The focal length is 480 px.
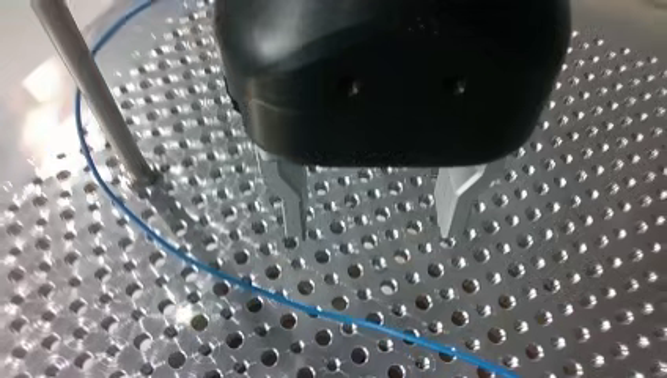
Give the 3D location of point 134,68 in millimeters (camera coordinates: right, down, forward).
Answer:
(-140, -92, 328)

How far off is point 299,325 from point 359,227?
0.065 metres

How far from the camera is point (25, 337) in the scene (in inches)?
9.37

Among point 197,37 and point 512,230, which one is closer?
point 512,230

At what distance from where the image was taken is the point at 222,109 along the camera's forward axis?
0.314 meters

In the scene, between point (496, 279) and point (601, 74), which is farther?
point (601, 74)

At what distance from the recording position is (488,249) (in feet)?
0.892

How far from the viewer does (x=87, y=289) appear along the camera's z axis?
0.825 feet

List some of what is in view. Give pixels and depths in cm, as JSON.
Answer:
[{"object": "table", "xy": [549, 300], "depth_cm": 25.9}]

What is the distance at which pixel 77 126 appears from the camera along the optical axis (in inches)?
11.54

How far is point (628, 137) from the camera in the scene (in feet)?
1.039

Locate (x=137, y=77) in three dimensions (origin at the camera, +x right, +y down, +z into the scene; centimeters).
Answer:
(-13.6, -8.5, 32.4)

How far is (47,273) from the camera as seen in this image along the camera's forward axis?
255mm

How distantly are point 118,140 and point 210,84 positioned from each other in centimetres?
9.2

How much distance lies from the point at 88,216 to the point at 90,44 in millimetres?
141

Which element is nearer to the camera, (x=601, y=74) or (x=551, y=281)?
(x=551, y=281)

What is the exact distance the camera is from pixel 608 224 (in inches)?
11.17

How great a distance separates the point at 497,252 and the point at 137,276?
19.8 cm
